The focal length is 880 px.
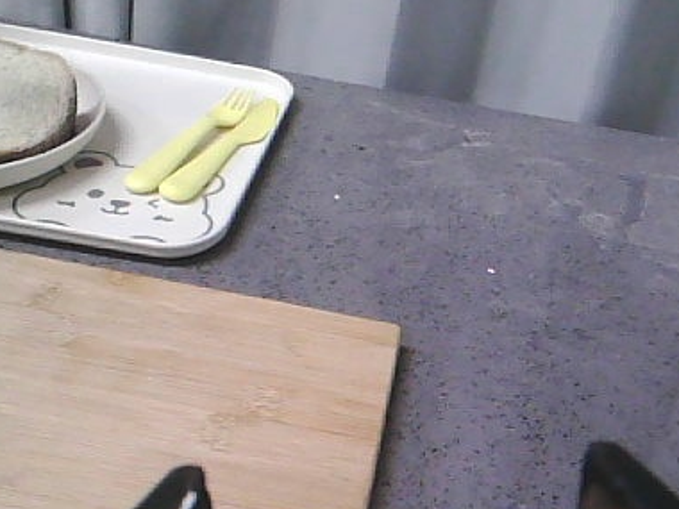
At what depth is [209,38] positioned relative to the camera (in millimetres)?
782

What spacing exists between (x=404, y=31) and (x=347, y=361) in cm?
39.6

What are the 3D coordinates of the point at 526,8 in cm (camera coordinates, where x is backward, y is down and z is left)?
(-70.5, -19.7, -15.0)

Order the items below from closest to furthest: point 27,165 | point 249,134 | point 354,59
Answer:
point 27,165 → point 249,134 → point 354,59

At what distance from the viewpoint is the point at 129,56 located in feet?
2.31

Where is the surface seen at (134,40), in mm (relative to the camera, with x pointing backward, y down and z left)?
(-771, -183, 174)

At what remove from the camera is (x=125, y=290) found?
444 mm

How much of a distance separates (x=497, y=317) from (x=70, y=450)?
239mm

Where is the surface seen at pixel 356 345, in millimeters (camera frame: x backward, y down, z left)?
(-427, 44, -8)

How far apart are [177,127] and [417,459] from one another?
0.33 m

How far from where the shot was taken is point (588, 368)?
457 mm

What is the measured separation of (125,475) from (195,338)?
0.09 metres

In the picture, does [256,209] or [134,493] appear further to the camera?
[256,209]

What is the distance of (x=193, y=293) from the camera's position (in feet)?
1.47

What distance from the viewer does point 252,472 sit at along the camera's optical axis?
1.168 ft

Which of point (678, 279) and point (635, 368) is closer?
point (635, 368)

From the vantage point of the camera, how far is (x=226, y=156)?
0.59m

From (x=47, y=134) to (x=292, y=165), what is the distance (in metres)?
0.16

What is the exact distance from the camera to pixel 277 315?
1.442 feet

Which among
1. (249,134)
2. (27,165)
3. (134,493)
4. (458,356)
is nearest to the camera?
(134,493)

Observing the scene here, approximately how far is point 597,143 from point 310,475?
439 millimetres

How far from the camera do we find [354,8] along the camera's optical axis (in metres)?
0.73

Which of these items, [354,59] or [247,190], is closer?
[247,190]
